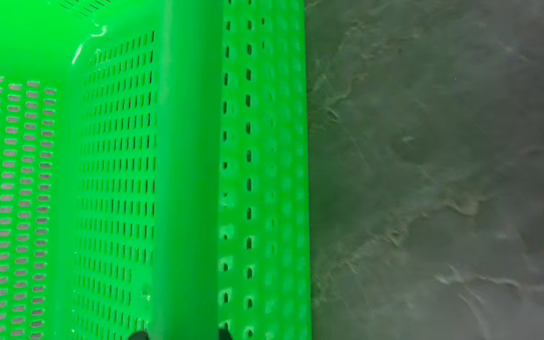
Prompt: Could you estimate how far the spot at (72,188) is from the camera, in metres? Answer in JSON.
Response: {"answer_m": 0.258}

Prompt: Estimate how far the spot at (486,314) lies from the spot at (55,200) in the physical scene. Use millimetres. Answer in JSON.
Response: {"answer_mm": 236}

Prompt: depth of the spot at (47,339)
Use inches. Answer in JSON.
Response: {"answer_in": 10.2}

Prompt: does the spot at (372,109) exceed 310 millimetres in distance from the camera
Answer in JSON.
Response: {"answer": false}

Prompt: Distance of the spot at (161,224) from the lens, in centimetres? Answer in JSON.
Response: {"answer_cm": 7.8}

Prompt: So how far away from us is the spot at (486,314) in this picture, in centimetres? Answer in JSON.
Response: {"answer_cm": 14.3}

